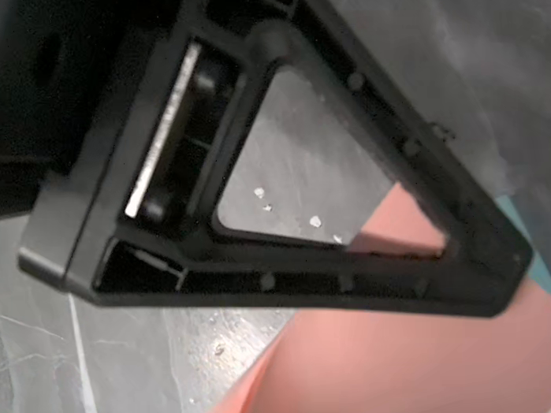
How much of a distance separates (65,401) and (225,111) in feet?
0.699

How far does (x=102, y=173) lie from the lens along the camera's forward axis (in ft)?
0.280

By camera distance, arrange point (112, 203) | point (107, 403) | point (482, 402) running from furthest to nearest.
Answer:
point (107, 403) → point (482, 402) → point (112, 203)

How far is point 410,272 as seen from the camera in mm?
102

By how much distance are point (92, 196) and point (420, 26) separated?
0.518 feet

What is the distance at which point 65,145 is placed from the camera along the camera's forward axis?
0.262ft

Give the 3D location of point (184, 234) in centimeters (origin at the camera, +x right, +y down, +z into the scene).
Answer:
(-1.6, 0.5, 9.4)

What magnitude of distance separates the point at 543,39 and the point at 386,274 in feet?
0.426

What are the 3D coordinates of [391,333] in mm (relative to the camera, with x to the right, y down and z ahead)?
(23, 24, 106)

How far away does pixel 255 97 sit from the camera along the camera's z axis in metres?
0.100

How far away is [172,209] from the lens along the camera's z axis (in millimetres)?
92

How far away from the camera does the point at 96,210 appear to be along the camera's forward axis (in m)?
0.085

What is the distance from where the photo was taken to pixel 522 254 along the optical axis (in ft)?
0.331

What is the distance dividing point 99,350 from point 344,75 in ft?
0.656

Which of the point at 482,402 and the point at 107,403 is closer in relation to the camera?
the point at 482,402

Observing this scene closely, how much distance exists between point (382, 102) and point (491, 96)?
4.54 inches

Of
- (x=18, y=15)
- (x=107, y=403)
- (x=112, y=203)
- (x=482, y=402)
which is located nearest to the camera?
(x=18, y=15)

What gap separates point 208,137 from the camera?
95 mm

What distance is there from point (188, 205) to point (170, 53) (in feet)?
0.081

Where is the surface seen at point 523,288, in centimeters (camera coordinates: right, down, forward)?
(4.7, 1.5, 10.5)

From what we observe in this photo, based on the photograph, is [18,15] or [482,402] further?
[482,402]

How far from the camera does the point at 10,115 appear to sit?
6.3 centimetres
